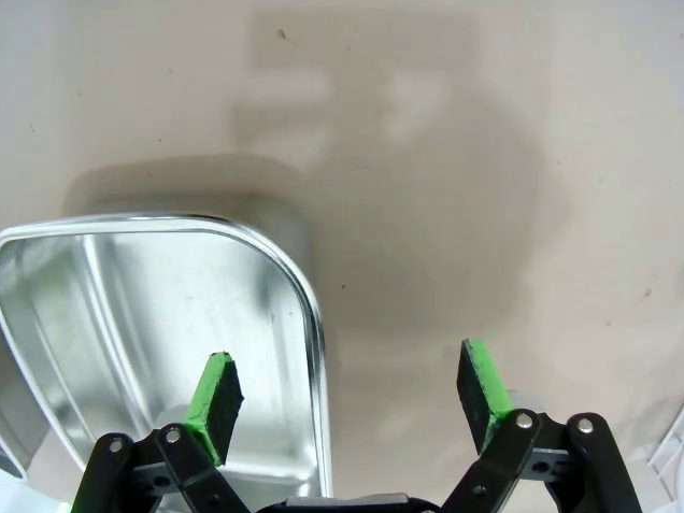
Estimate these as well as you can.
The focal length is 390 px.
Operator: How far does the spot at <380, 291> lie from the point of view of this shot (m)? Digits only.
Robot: 0.154
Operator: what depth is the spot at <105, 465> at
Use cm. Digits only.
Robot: 7.4
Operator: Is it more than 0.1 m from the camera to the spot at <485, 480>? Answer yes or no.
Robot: No.
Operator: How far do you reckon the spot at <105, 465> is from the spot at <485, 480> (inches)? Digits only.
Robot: 3.5
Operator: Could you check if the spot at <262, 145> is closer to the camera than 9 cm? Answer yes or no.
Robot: No.
